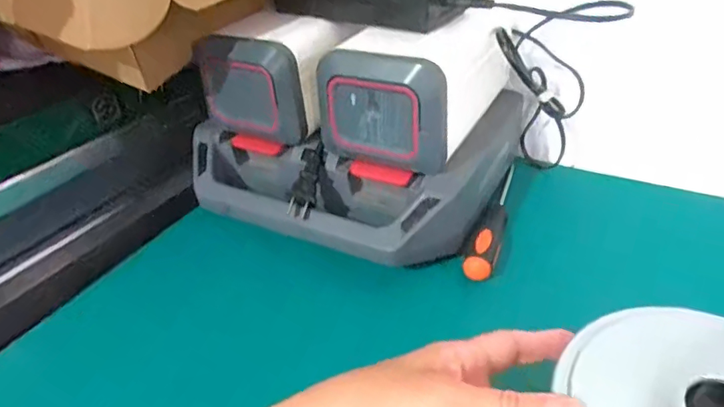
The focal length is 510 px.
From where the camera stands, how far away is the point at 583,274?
43.6 cm

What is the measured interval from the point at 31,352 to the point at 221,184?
0.679 ft

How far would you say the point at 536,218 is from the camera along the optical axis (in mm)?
477

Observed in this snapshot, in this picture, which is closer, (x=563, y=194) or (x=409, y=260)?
(x=409, y=260)

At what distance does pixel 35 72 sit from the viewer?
56.8cm

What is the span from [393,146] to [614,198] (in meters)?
0.260

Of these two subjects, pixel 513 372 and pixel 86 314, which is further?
pixel 86 314

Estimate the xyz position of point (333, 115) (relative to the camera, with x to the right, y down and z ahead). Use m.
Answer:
(-0.023, -0.072, 0.417)

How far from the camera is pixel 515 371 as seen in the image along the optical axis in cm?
27.3

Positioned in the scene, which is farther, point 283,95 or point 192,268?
point 192,268

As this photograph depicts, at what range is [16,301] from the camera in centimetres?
47.9

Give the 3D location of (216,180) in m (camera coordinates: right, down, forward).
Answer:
(-0.141, -0.022, 0.495)

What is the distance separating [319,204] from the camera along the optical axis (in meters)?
0.465

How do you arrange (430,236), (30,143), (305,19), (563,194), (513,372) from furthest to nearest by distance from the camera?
(30,143) > (563,194) > (305,19) > (430,236) > (513,372)

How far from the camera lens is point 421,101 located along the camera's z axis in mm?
374

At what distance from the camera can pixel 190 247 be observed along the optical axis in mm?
485

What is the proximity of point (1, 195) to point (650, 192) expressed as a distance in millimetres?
618

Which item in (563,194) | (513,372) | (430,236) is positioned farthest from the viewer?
(563,194)

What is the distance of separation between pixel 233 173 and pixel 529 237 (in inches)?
11.35

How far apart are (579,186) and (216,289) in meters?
0.386

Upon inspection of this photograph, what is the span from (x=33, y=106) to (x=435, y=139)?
476 millimetres

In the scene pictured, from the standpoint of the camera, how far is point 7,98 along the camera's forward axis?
0.535 m

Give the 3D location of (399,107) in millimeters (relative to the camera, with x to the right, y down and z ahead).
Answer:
(29, -73, 388)
